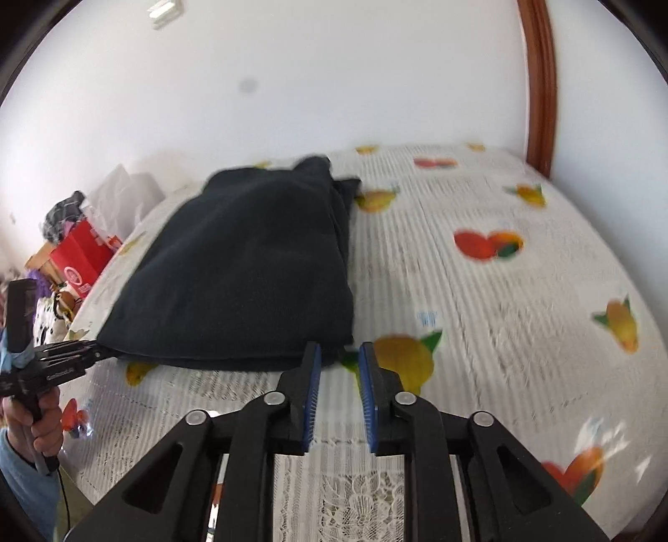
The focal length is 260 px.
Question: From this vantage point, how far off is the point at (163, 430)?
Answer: 15.7cm.

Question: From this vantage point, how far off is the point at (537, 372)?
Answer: 15.2cm.

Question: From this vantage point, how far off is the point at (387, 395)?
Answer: 8.3cm.

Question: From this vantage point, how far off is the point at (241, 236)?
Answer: 21.5cm.

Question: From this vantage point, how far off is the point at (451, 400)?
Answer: 15.6cm.

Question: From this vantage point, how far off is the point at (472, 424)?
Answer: 6.3cm.

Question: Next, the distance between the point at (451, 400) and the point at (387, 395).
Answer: 10.7cm.

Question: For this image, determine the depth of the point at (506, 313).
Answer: 19.5cm.

